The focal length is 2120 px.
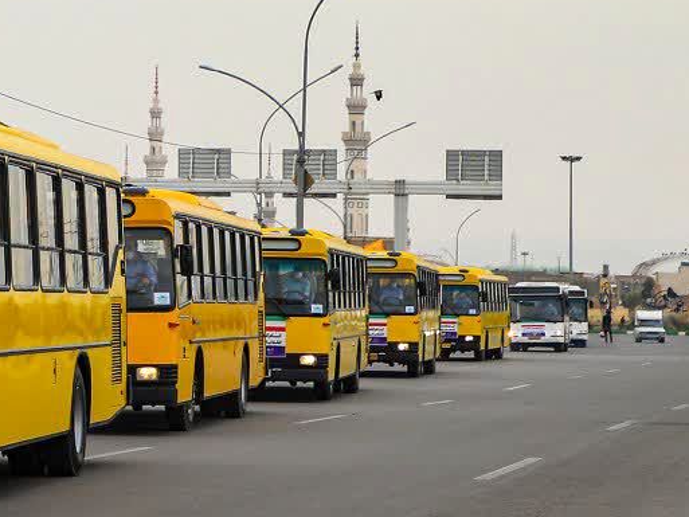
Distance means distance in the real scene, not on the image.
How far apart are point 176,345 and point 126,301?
8.95ft

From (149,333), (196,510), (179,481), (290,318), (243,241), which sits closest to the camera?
(196,510)

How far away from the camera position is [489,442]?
24474mm

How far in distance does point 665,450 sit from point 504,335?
4776cm

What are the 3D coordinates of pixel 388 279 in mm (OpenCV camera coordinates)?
(1031, 503, 49973)

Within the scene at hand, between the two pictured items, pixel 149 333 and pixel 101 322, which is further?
pixel 149 333

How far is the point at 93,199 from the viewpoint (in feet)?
63.8

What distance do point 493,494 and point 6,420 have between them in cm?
404

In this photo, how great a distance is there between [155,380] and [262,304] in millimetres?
7018

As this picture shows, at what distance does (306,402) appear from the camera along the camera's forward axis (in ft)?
117

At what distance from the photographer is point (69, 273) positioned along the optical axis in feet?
60.0

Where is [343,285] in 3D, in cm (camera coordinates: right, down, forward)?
(-3, 48, 3823)

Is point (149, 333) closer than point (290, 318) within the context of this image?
Yes

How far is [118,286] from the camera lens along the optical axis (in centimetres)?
2053

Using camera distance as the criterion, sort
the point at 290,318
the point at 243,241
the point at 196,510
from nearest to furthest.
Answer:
the point at 196,510 < the point at 243,241 < the point at 290,318

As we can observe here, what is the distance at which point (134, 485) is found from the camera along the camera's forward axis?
1789 centimetres

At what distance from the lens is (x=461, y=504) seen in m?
16.4

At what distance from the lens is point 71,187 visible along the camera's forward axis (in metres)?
18.5

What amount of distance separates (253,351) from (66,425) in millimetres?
13570

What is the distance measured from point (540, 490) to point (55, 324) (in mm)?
4268

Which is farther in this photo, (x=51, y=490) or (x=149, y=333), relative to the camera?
(x=149, y=333)

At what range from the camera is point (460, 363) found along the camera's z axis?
63.8m

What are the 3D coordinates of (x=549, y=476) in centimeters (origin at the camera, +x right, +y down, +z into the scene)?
(186, 197, 1952)
